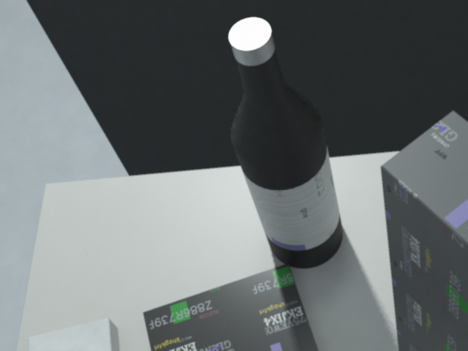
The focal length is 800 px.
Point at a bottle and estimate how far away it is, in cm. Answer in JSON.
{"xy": [283, 154], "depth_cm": 63.3}
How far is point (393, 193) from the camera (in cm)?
48.1
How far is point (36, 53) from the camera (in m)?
2.241
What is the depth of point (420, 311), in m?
0.588
